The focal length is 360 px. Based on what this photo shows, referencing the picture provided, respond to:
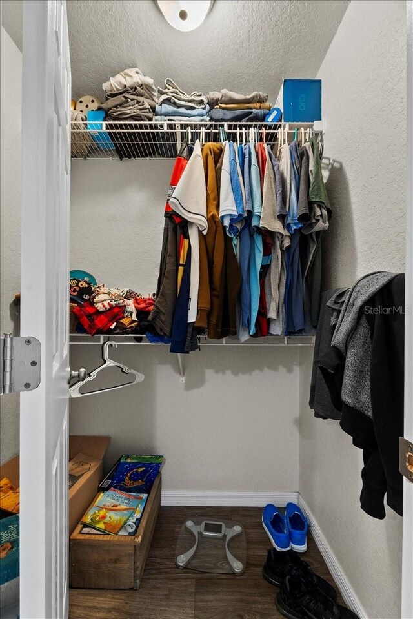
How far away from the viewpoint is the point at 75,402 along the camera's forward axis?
2213mm

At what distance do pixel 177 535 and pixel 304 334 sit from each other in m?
1.23

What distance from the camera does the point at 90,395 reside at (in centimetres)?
221

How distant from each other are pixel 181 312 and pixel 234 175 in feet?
2.14

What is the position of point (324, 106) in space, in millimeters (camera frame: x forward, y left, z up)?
(1748, -570, 986)

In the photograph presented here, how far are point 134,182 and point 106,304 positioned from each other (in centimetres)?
88

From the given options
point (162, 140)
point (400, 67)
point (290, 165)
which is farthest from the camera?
point (162, 140)

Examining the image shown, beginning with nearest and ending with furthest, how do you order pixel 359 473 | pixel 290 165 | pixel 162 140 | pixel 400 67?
pixel 400 67
pixel 359 473
pixel 290 165
pixel 162 140

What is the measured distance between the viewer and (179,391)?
7.32 feet

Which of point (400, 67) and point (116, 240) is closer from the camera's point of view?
point (400, 67)

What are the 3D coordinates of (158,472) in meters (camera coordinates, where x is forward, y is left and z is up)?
(2.05, 0.27, -0.93)

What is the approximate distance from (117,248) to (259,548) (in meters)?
1.80

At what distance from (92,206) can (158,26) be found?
3.28 feet

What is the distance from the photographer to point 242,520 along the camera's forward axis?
6.63 ft

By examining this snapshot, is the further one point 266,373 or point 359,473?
point 266,373

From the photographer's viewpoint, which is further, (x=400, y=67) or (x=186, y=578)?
(x=186, y=578)

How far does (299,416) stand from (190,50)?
2.06 meters

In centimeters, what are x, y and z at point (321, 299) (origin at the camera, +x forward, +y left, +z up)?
(158, -50, 4)

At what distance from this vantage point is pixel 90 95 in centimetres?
206

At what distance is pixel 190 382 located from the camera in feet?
7.31

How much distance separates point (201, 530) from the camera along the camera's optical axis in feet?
6.02

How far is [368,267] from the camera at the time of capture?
131 cm

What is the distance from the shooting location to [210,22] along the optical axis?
5.17 ft
